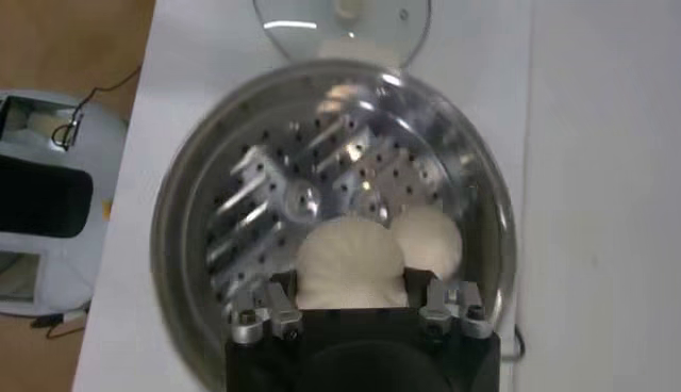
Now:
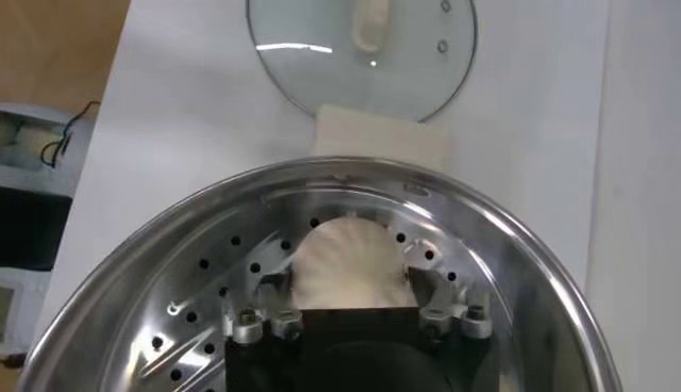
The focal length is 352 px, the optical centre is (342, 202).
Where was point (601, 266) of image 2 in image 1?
[534, 182]
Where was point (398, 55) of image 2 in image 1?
[372, 25]
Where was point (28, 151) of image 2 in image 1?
[39, 134]
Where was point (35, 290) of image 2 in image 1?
[60, 255]
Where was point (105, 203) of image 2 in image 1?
[152, 141]
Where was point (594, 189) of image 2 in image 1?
[527, 124]
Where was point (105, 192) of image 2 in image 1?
[152, 132]
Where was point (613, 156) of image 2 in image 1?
[541, 99]
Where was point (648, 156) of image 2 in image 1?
[567, 99]
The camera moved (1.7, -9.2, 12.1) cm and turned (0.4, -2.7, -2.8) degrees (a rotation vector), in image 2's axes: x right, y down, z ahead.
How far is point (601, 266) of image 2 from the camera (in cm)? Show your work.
Same point in image 1: (534, 182)
Lens distortion: small
With the camera's turn undone = (534, 182) rotated by (-0.4, 2.7, 2.8) degrees = (557, 194)
Parallax in y = 194 - 266 = -72 px
Pixels from centre = 194 - 202 = -8 px
Depth = (focal length · move down - pixels from centre · move ahead) / parallax = (352 · (-9.2) - (-8) · 12.1) / (-72) = (-3238.4 - (-96.8)) / (-72) = -3141.6 / (-72) = 43.6 cm
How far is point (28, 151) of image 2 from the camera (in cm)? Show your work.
Same point in image 1: (39, 134)
Lens distortion: small
With the camera's turn undone = (39, 134) rotated by (-0.4, 2.7, 2.8) degrees = (71, 125)
Parallax in x = 71 - 28 = 43 px
Pixels from centre = 71 - 342 = -271 px
Depth = (focal length · move right - pixels from centre · move ahead) / parallax = (352 · 1.7 - (-271) · 12.1) / 43 = (598.4 - (-3279.1)) / 43 = 3877.5 / 43 = 90.2 cm
